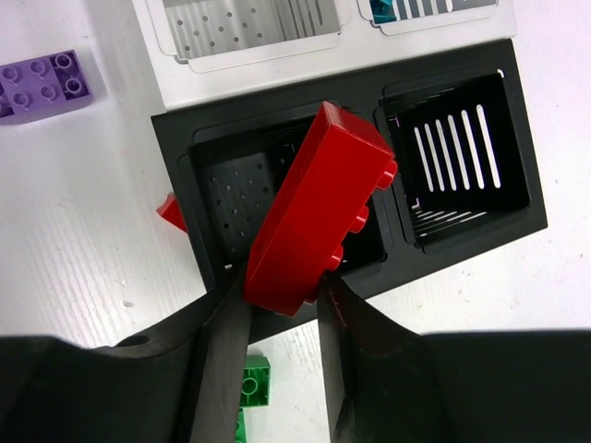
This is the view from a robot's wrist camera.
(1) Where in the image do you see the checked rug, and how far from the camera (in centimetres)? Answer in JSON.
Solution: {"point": null, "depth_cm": null}
(2) Is a long red brick in the frame? Answer in JSON.
Solution: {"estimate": true}
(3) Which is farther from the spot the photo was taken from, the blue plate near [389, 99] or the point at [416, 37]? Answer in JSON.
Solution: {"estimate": null}
